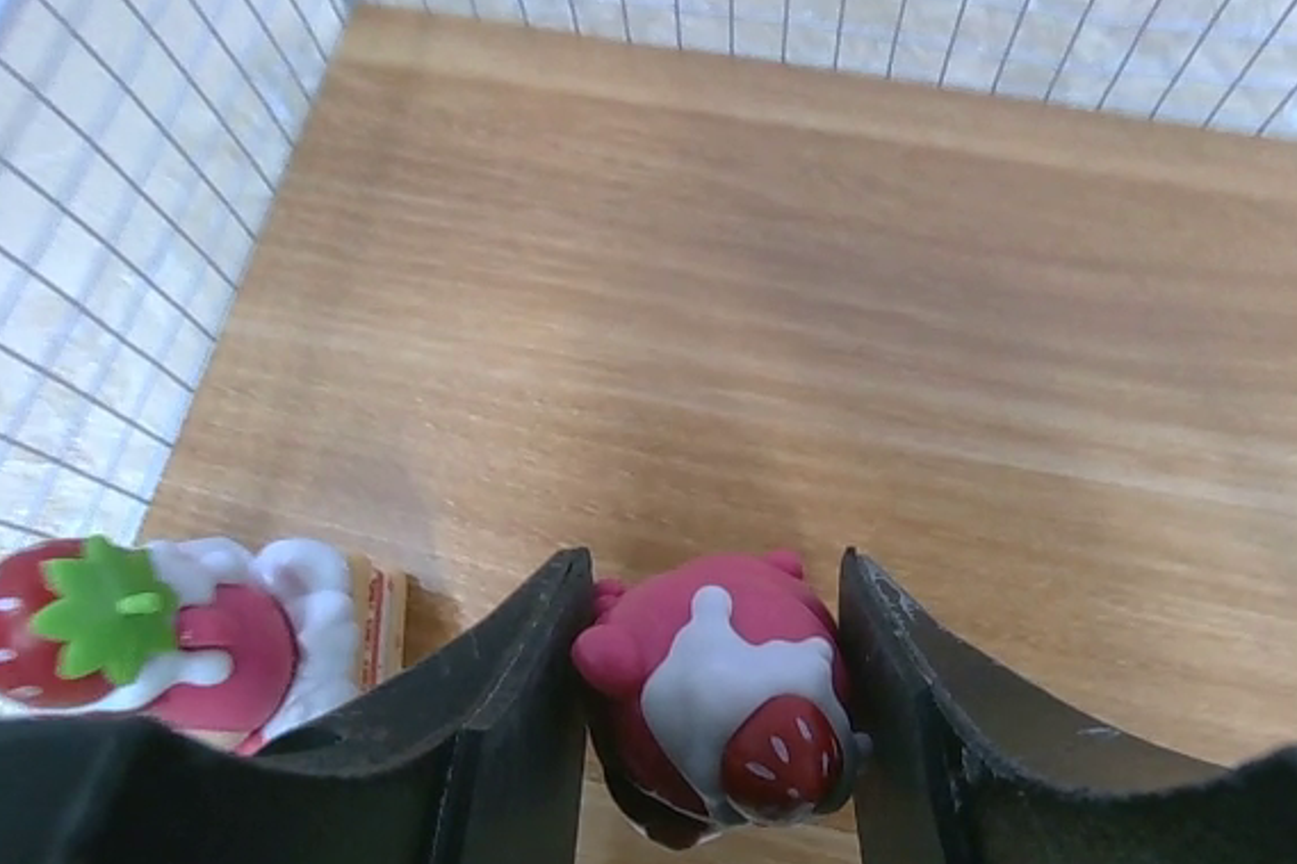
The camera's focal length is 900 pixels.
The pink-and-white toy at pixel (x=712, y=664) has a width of 35 mm.
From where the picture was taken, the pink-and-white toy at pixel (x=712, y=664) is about 114 mm away.
